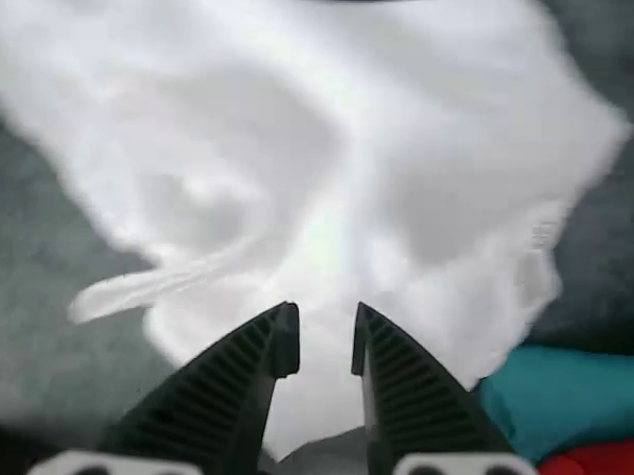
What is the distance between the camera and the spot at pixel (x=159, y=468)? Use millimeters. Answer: 72 millimeters
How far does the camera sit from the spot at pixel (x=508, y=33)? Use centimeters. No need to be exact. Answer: 14 centimeters
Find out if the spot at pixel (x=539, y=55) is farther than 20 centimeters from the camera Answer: No
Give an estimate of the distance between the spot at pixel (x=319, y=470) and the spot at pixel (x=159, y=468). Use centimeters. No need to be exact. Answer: 21 centimeters
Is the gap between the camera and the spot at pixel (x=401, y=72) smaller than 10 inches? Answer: Yes
